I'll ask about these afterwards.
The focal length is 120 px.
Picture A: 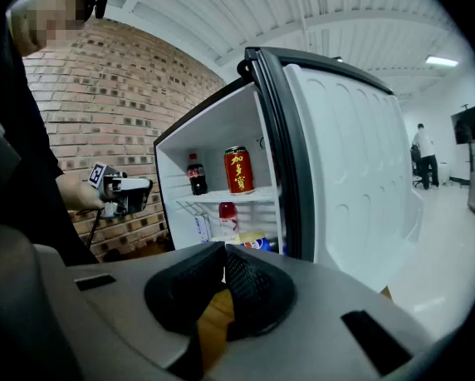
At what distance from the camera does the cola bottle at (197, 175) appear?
44.3 cm.
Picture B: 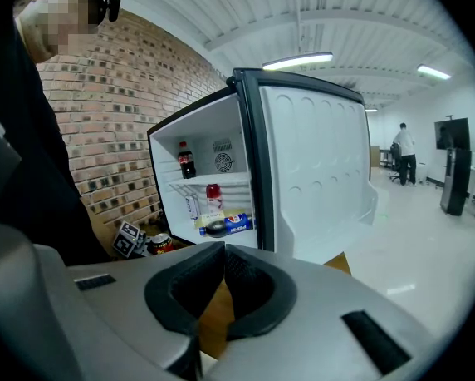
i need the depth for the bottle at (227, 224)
42.0 cm.
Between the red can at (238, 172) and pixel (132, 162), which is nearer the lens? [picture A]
The red can at (238, 172).
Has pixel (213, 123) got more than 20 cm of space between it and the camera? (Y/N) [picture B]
Y.
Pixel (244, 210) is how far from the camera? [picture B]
51.1 cm.
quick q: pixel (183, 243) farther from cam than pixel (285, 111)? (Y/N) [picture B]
Y.
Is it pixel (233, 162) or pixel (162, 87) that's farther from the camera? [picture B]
Pixel (162, 87).
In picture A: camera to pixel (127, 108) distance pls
48.6 cm.
